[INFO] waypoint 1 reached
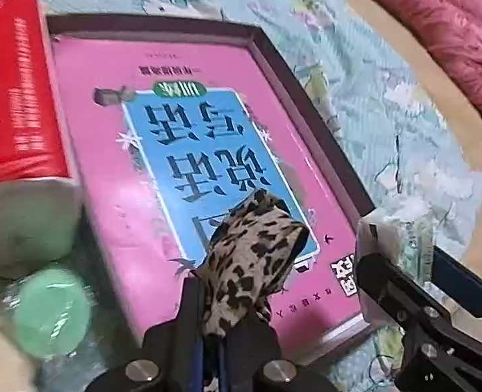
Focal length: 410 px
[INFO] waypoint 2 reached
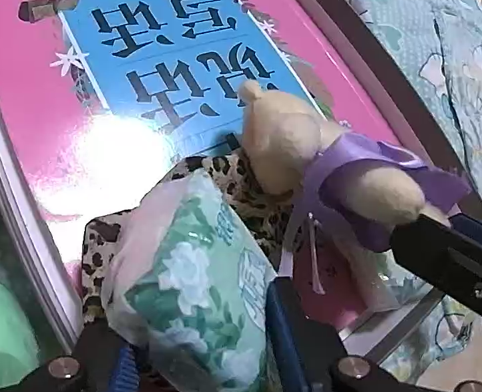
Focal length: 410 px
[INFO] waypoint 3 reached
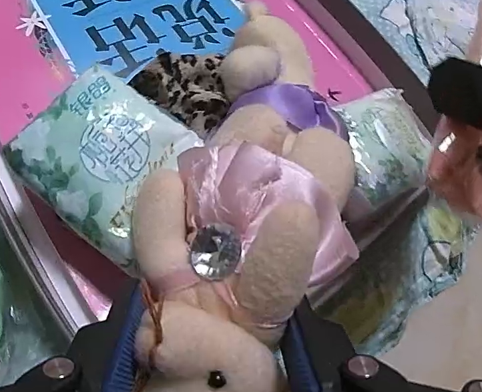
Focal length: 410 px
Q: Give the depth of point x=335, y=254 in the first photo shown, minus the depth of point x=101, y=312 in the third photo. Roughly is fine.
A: 187 mm
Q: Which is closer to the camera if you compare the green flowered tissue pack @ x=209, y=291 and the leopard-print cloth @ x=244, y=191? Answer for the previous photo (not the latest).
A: the green flowered tissue pack
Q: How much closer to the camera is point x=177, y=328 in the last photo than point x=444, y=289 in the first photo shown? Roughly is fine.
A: 114 mm
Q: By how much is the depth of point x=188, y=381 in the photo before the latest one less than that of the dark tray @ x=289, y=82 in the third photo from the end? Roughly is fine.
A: 295 mm
